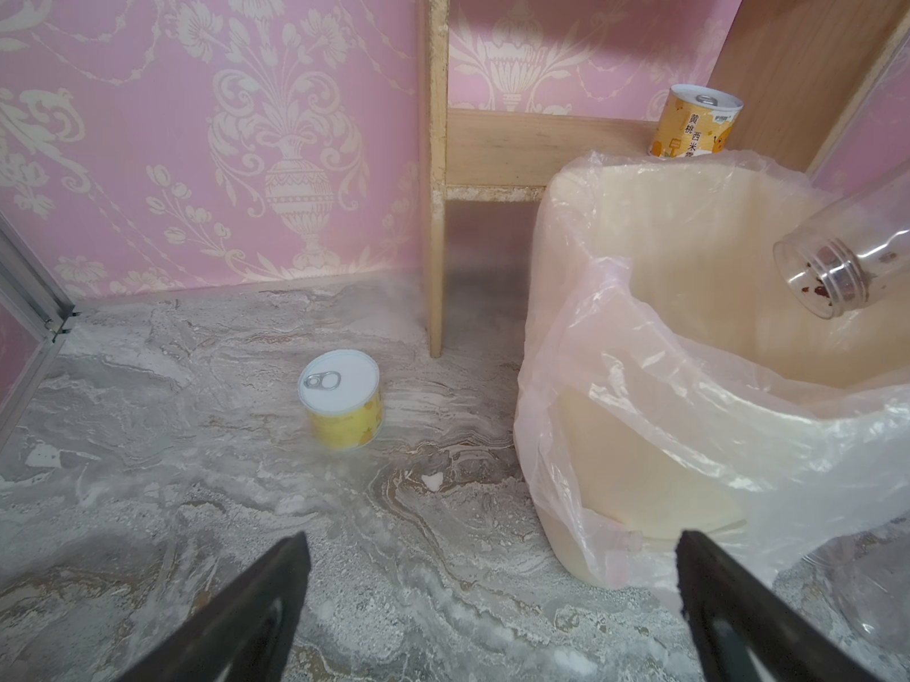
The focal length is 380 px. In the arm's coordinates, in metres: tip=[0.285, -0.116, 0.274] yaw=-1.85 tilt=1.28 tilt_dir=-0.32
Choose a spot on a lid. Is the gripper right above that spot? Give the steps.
Lid: at (339, 377)
Going straight down, the gripper lands: below the image
Offset right in the image ≈ -0.124 m
Offset up in the image ≈ 0.211 m
Image right, in the arm's axes = (cos(yaw), sin(yaw)) = (cos(-1.85), sin(-1.85)) = (-0.276, -0.961)
Image up, in the arm's axes = (-sin(yaw), cos(yaw)) = (0.961, -0.276)
Move = offset right × image right + offset up × image up = -0.124 × (-0.276, -0.961) + 0.211 × (0.961, -0.276) = (0.237, 0.061) m
New position = tip + move = (0.285, -0.116) + (0.237, 0.061) = (0.522, -0.055) m
Length of the move = √(0.237² + 0.061²) = 0.245 m
Lined up (within 0.02 m)? 0.245 ≥ 0.02, so no
